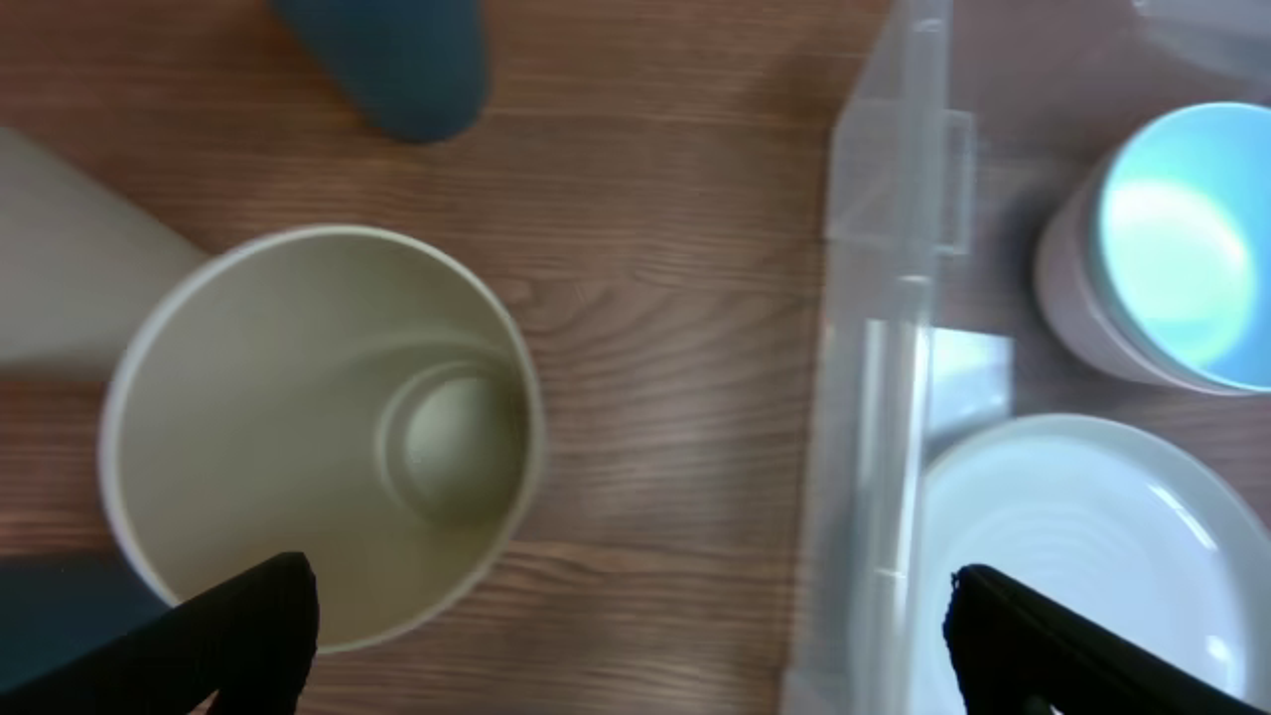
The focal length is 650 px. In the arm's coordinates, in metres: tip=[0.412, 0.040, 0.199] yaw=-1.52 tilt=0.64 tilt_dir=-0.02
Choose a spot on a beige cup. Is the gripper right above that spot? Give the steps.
Beige cup: pixel (94, 259)
Going straight down, the gripper lands at: (609, 512)
Gap right in the picture ≈ -0.176 m
Gap up in the picture ≈ 0.085 m
Picture right, in the arm's axes = (cos(yaw), sin(yaw)) = (cos(-1.52), sin(-1.52)) = (0.051, -0.999)
Picture up, in the arm's axes = (-sin(yaw), cos(yaw)) = (0.999, 0.051)
Move = gap right * picture right + gap up * picture up = -0.176 * (0.051, -0.999) + 0.085 * (0.999, 0.051) = (0.076, 0.180) m
New position = tip + move = (0.412, 0.040) + (0.076, 0.180) = (0.488, 0.220) m
Distance to move = sqrt(0.076^2 + 0.180^2) = 0.195 m
Lined up (within 0.02 m)? 0.195 >= 0.02, so no
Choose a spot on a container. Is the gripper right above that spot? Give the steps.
Container: pixel (1007, 86)
Going straight down, the gripper lands at: (609, 512)
Gap right in the picture ≈ 0.177 m
Gap up in the picture ≈ 0.193 m
Picture right, in the arm's axes = (cos(yaw), sin(yaw)) = (cos(-1.52), sin(-1.52)) = (0.051, -0.999)
Picture up, in the arm's axes = (-sin(yaw), cos(yaw)) = (0.999, 0.051)
Move = gap right * picture right + gap up * picture up = 0.177 * (0.051, -0.999) + 0.193 * (0.999, 0.051) = (0.202, -0.167) m
New position = tip + move = (0.412, 0.040) + (0.202, -0.167) = (0.614, -0.127) m
Distance to move = sqrt(0.202^2 + (-0.167)^2) = 0.262 m
Lined up (within 0.02 m)? 0.262 >= 0.02, so no
